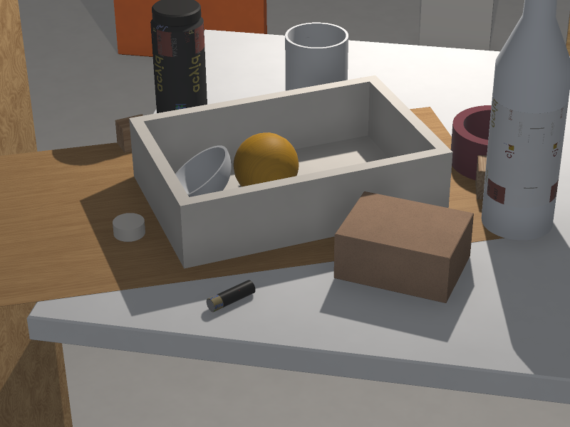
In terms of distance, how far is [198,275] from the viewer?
4.156 ft

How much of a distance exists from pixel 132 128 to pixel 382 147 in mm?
296

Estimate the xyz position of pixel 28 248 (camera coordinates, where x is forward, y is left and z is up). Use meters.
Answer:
(1.312, 0.269, -0.036)

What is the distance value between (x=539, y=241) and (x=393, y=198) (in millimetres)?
165

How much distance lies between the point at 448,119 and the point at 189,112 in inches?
13.43

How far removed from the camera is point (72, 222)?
1.35m

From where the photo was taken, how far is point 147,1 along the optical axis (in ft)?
11.71

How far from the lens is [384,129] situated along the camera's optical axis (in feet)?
4.78

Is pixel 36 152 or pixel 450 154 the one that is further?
pixel 36 152

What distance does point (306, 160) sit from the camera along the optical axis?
1.46m

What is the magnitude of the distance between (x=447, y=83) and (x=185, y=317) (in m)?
0.59

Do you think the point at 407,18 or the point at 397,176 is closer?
the point at 397,176

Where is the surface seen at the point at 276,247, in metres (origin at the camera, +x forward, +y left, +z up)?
(1.306, 0.009, -0.035)

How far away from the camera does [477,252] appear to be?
4.265 feet

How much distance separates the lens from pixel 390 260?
4.010 feet

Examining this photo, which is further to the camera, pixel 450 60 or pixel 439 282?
pixel 450 60

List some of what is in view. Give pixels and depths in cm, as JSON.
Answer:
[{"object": "bowl", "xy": [204, 170], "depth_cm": 140.2}, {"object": "jar", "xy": [178, 55], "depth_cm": 147.4}]

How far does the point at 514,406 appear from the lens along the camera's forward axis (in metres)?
2.35
